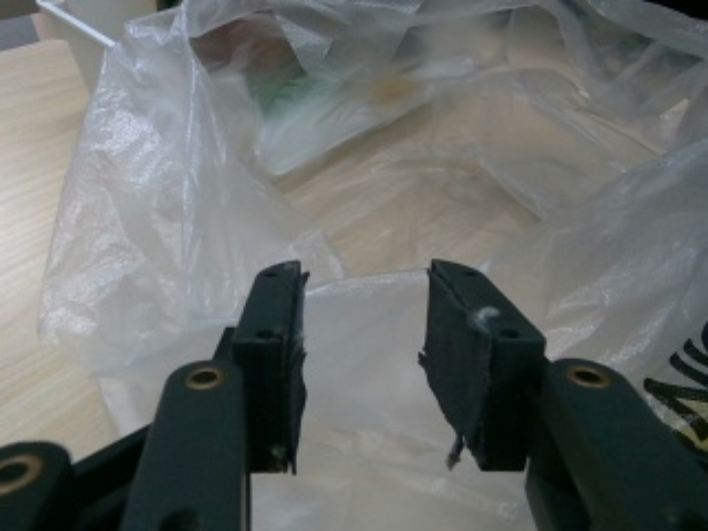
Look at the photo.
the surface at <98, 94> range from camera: 16 cm
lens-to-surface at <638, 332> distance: 18 cm
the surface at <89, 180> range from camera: 15 cm
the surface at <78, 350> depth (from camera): 14 cm
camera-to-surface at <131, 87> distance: 17 cm
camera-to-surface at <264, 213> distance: 18 cm
